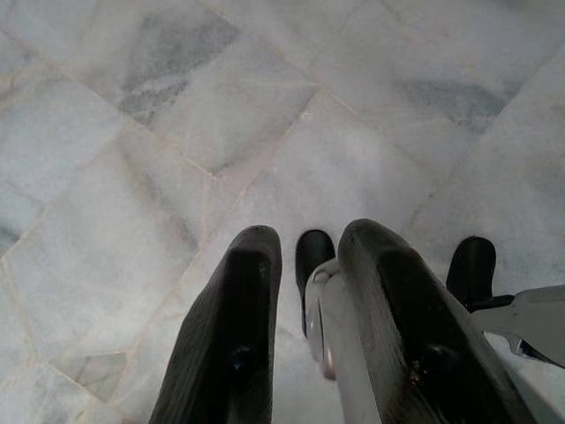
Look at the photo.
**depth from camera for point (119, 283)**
65.9 centimeters

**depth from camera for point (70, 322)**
66.0 centimeters

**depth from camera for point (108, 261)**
66.1 centimeters

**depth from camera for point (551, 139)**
64.4 centimeters

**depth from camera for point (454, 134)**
64.8 centimeters

